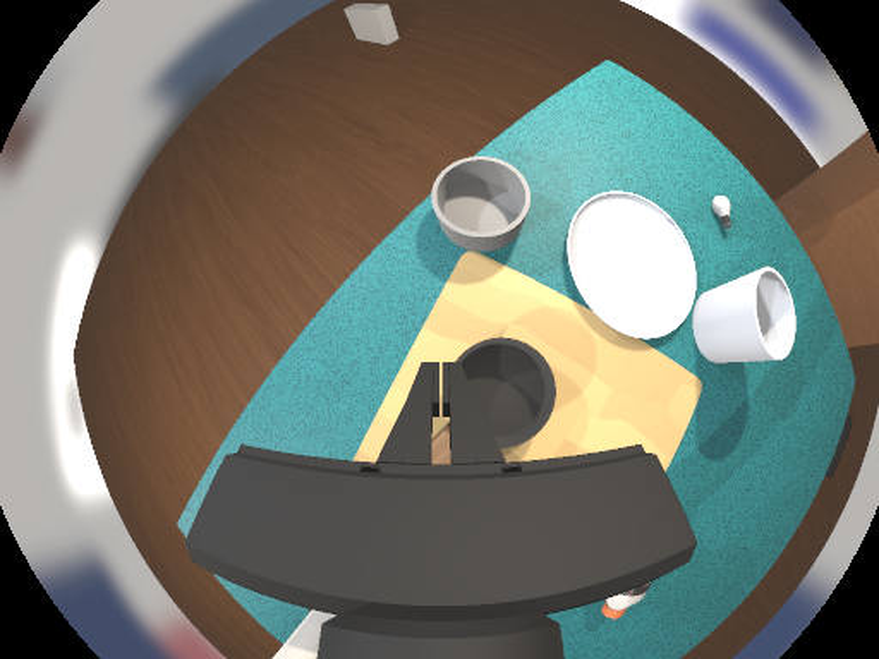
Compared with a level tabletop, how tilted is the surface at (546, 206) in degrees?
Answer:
0
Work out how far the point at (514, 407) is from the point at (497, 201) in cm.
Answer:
21.0
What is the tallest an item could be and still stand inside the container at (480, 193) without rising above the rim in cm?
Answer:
3.6
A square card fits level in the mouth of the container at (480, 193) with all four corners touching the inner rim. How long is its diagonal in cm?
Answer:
8.4
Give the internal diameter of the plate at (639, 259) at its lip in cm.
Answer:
16.1
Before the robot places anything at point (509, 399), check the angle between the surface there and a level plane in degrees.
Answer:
0
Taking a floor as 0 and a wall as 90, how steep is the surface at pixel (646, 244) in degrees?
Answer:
0
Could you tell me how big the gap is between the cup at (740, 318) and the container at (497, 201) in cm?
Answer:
22.0
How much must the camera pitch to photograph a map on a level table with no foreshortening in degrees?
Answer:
11
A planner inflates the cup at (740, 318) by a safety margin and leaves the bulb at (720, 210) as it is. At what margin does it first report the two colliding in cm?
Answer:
9.2
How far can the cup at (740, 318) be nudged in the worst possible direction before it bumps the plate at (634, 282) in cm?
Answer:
1.2
